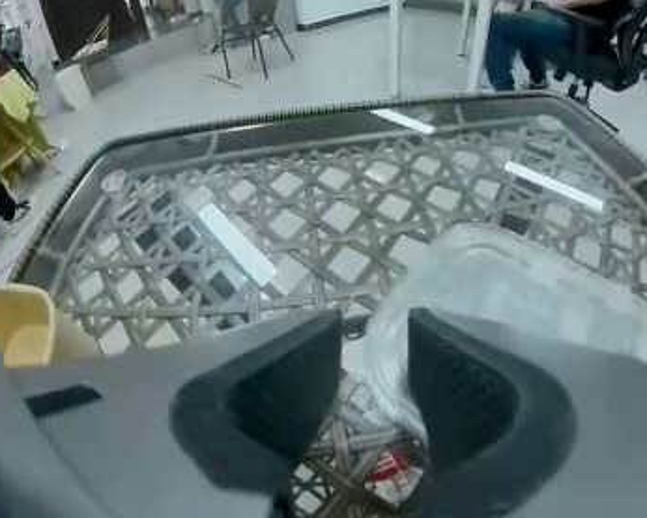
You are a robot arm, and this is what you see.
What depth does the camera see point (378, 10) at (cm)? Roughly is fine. The camera is 308 cm from point (378, 10).
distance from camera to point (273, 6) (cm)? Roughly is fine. I'd estimate 168 cm.
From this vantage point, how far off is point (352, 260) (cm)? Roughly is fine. It's about 19 cm away.
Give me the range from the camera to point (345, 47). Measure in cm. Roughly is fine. It's 220 cm away.
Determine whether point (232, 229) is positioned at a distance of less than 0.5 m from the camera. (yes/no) Yes
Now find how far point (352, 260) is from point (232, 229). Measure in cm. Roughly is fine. About 10 cm apart.
